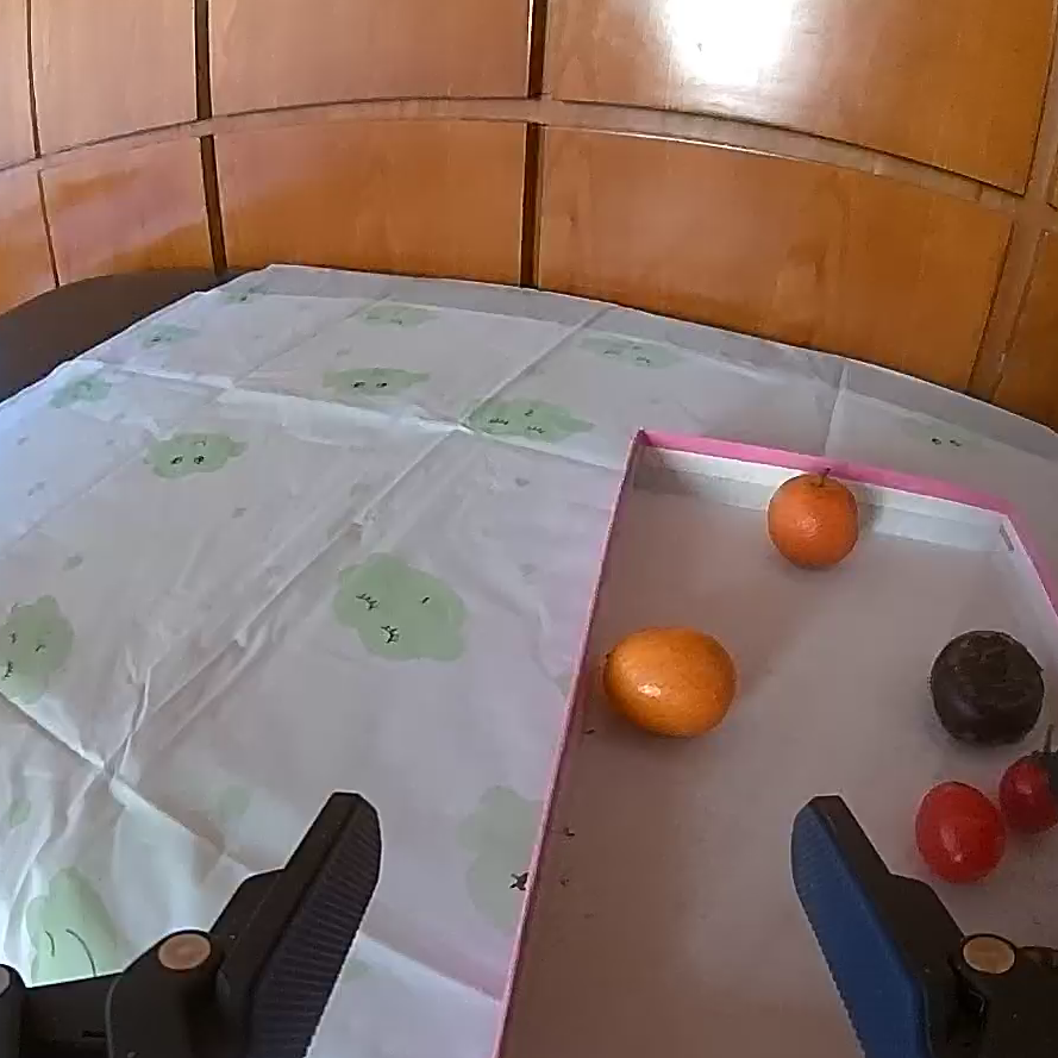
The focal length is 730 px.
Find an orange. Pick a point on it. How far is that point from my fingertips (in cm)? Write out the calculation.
Where the fingertips would meet: at (580, 798), depth ≈ 13.1 cm
Orange: at (664, 678), depth ≈ 21.3 cm
Ahead = object depth - fingertip depth = 21.3 - 13.1 = 8.2 cm
Right of the fingertips ≈ 2.4 cm
Down from the fingertips ≈ -1.4 cm
Straight-line distance = √(ahead² + right² + down²) = √(8.2² + 2.4² + (-1.4)²) = 8.7 cm
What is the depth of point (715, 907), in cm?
18.7
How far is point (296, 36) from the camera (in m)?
0.485
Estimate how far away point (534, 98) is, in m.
0.480
